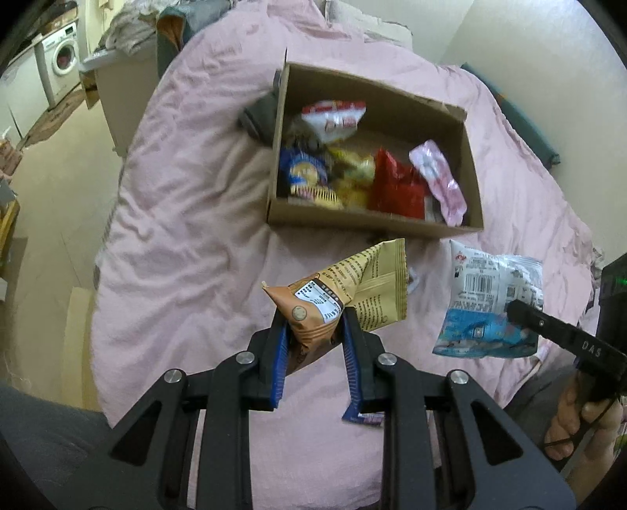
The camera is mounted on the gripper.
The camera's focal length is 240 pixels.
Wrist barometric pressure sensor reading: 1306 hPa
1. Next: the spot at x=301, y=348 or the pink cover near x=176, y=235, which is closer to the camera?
spot at x=301, y=348
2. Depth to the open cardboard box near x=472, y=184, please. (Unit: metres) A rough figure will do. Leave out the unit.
0.29
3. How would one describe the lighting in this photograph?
Soft, fairly even indoor lighting
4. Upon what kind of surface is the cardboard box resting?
A wrinkled pale pink sheet
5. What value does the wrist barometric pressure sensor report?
The wrist barometric pressure sensor reports 1306 hPa.
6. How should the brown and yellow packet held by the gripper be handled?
It should be held gently but securely, so that the packet does not burst and its contents are not crushed.
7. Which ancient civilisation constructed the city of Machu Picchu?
Machu Picchu was constructed by the Inca civilisation.
